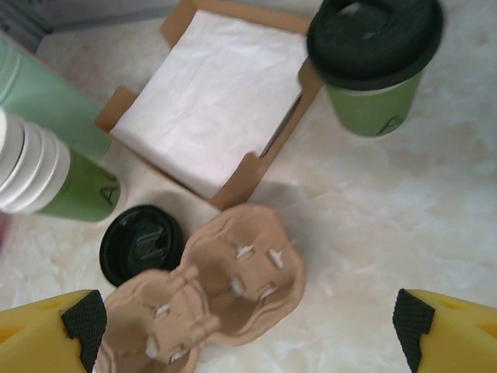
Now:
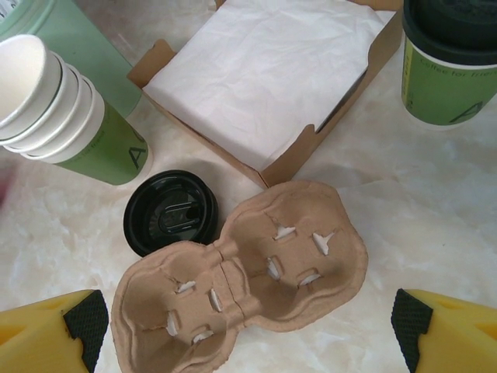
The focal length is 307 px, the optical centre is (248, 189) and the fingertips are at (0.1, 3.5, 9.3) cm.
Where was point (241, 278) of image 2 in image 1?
[200, 299]
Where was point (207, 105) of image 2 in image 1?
[166, 141]
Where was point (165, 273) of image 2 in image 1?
[138, 300]
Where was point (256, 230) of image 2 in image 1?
[216, 252]
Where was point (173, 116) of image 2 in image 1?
[137, 155]
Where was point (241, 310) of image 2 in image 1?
[204, 328]
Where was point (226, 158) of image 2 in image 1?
[184, 189]
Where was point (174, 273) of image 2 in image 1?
[146, 299]
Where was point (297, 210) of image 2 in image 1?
[250, 230]
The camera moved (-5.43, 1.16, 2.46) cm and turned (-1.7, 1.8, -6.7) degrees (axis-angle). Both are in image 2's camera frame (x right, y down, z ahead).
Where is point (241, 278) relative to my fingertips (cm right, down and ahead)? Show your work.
In image 1: (200, 299)
Lens distortion: small
Corrected for the turn = (200, 299) rotated by (1.7, -1.8, 6.7) degrees = (179, 283)
Shift in x = 179 - 241 = -62 px
Pixels from centre = 179 - 248 = -69 px
Depth = (focal length * move right - pixels from centre * move ahead) / shift = (307 * (-5.43) - (-69) * 2.46) / (-62) = (-1667.01 - (-169.74)) / (-62) = -1497.27 / (-62) = 24.1 cm
Right of the camera = (x - centre x) * depth / focal length = (241 - 248) * 24.1 / 307 = -0.5 cm
Down from the camera = (y - centre y) * depth / focal length = (278 - 189) * 24.1 / 307 = 7.0 cm
Offset = (right, down, depth) - fingertips = (-0.5, 7.0, 24.1) - (0.1, 3.5, 9.3) = (-0.6, 3.5, 14.8) cm
Would the fingertips close on that exact spot? no
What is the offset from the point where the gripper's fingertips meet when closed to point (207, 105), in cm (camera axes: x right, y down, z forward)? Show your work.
In image 1: (166, 141)
Lens distortion: small
Corrected for the turn = (166, 141) rotated by (1.7, -1.8, 6.7) degrees = (162, 121)
Shift in x = 162 - 207 = -45 px
Pixels from centre = 162 - 248 = -86 px
Depth = (focal length * move right - pixels from centre * move ahead) / shift = (307 * (-5.43) - (-86) * 2.46) / (-45) = (-1667.01 - (-211.56)) / (-45) = -1455.45 / (-45) = 32.3 cm
Right of the camera = (x - centre x) * depth / focal length = (207 - 248) * 32.3 / 307 = -4.3 cm
Down from the camera = (y - centre y) * depth / focal length = (105 - 189) * 32.3 / 307 = -8.8 cm
Offset = (right, down, depth) - fingertips = (-4.3, -8.8, 32.3) - (0.1, 3.5, 9.3) = (-4.4, -12.3, 23.0) cm
Would the fingertips close on that exact spot? no
